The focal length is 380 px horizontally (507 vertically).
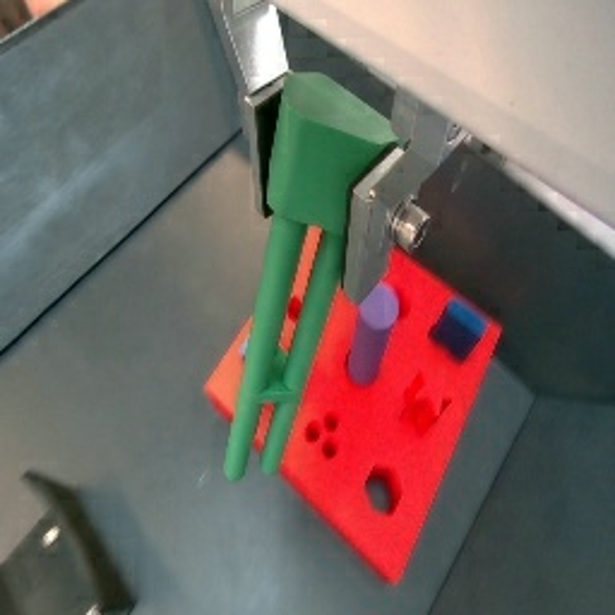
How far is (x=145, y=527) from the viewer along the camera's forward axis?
387mm

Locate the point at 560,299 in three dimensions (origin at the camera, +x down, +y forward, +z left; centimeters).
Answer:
(-0.6, 37.1, -26.0)

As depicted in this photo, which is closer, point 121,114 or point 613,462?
point 613,462

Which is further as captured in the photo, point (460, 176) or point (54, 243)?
point (54, 243)

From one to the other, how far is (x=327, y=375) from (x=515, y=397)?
8.91 inches

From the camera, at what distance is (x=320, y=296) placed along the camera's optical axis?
0.15 m

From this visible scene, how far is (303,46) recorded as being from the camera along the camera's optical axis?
46.0cm

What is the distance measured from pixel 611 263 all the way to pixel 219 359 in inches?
15.73

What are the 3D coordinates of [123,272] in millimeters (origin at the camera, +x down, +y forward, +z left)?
(-35, 498, 236)

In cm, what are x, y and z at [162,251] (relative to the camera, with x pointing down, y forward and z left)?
(-5.8, 50.9, 18.8)

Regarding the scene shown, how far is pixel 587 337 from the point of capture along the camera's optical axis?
36.7cm

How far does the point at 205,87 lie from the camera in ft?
1.82

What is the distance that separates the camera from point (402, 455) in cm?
36.2

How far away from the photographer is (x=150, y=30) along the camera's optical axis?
0.51 m

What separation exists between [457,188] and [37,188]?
0.50m

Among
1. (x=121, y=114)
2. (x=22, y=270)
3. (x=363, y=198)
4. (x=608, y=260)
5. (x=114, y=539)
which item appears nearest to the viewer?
(x=363, y=198)

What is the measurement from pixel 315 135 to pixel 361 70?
0.35 m

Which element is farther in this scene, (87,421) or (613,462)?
(87,421)

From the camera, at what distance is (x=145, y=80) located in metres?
0.51

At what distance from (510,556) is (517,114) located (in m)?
0.38

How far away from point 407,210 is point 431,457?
0.985 feet

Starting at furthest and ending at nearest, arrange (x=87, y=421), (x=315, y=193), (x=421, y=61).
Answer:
(x=87, y=421) > (x=315, y=193) > (x=421, y=61)

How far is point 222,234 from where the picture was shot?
51.8 centimetres
